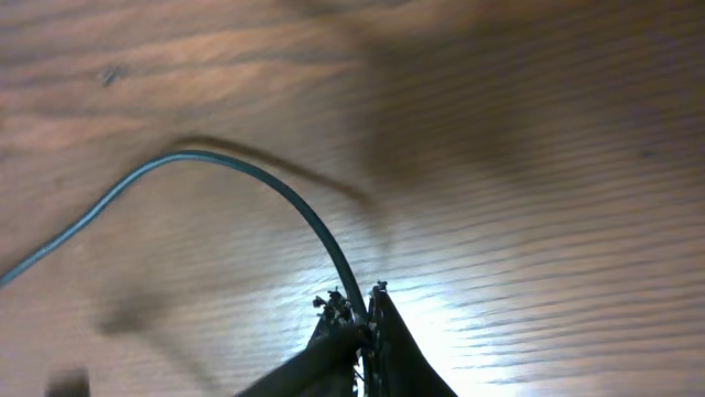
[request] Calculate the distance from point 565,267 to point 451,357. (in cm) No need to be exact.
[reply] 6cm
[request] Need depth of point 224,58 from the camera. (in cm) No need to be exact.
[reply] 16cm
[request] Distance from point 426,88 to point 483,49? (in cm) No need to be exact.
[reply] 3cm
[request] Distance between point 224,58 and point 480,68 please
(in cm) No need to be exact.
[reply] 11cm
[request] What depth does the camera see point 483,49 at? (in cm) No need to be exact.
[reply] 14cm
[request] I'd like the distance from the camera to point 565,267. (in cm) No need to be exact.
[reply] 15cm
